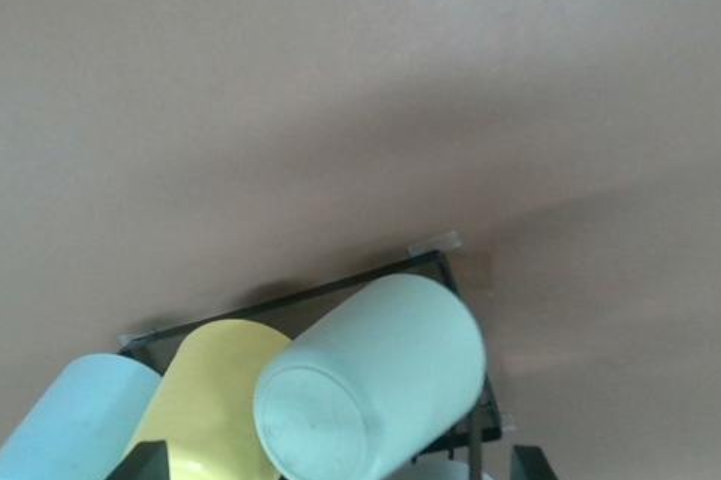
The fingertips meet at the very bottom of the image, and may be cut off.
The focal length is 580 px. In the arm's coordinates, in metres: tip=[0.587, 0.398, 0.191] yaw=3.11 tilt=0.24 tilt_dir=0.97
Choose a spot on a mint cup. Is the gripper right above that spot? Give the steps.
Mint cup: at (373, 383)
Going straight down, the gripper lands at: (365, 387)
Error right in the picture ≈ 0.003 m
Error up in the picture ≈ -0.001 m
Picture right, in the arm's axes = (cos(yaw), sin(yaw)) = (cos(3.11), sin(3.11)) = (-1.000, 0.032)
Picture up, in the arm's axes = (-sin(yaw), cos(yaw)) = (-0.032, -1.000)
Move = error right × picture right + error up × picture up = 0.003 × (-1.000, 0.032) + (-0.001) × (-0.032, -1.000) = (-0.003, 0.001) m
New position = tip + move = (0.587, 0.398) + (-0.003, 0.001) = (0.584, 0.399) m
Distance to move = √((-0.003)² + 0.001²) = 0.003 m
Lined up (within 0.02 m)? 0.003 < 0.02, so yes
